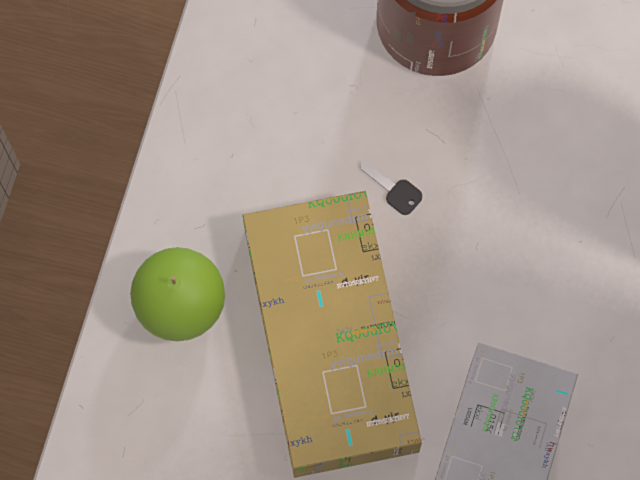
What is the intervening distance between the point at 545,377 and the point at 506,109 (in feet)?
0.733

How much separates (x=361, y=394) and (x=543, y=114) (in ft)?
0.823

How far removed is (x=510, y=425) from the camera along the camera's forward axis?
3.641 feet

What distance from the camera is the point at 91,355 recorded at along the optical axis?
1.198 meters

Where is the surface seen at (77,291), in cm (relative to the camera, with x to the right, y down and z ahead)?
(-29.4, 6.3, 213.4)

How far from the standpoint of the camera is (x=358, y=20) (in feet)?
4.171

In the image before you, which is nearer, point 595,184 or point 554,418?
point 554,418

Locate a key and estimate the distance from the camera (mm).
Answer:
[396,191], 1229 mm

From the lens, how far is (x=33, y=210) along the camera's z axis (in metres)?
2.164

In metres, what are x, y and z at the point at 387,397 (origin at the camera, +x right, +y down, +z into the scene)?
(0.044, 0.103, 1.152)

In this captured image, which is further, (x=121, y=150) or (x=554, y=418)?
(x=121, y=150)

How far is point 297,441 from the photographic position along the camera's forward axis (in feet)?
3.752

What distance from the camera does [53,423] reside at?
1185mm

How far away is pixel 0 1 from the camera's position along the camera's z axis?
7.376 ft

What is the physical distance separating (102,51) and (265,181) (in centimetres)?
103.9

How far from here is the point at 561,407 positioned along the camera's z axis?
111.3 centimetres

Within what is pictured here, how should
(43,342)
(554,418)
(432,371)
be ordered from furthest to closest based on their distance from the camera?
1. (43,342)
2. (432,371)
3. (554,418)

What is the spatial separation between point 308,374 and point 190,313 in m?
0.087
